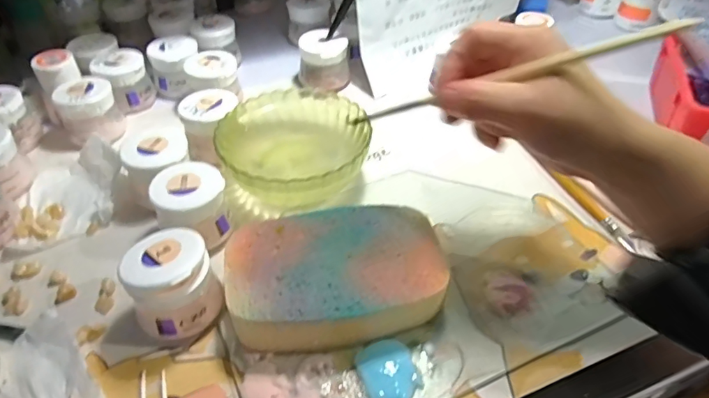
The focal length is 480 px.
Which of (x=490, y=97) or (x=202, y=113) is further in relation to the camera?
(x=202, y=113)

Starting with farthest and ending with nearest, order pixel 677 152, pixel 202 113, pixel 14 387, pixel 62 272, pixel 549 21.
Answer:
pixel 549 21
pixel 202 113
pixel 62 272
pixel 14 387
pixel 677 152

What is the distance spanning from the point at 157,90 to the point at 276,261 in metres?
0.304

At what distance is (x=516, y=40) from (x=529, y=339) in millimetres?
179

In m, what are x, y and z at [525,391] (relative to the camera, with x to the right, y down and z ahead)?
(0.098, 0.112, 0.280)

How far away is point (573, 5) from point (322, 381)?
628mm

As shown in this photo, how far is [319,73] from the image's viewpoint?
505 millimetres

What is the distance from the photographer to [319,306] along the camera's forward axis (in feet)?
0.900

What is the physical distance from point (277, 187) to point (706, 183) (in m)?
0.248

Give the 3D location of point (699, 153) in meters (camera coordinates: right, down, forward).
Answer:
(0.174, -0.023, 0.250)

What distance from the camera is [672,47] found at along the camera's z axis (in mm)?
462

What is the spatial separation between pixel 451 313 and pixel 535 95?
14.6 cm

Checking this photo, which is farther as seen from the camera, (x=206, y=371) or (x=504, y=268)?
(x=504, y=268)

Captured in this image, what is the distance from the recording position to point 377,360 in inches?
11.28

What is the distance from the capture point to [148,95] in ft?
1.625

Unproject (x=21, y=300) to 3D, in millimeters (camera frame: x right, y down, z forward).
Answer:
(-229, 69, 320)

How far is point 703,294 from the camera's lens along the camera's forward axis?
0.784 ft

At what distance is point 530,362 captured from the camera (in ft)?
0.956

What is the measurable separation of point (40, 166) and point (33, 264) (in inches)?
4.57

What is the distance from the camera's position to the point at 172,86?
0.500 meters

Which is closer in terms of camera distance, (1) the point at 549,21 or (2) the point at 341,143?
(2) the point at 341,143

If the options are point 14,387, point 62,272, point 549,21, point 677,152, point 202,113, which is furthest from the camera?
point 549,21

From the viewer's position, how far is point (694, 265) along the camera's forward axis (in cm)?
23.7
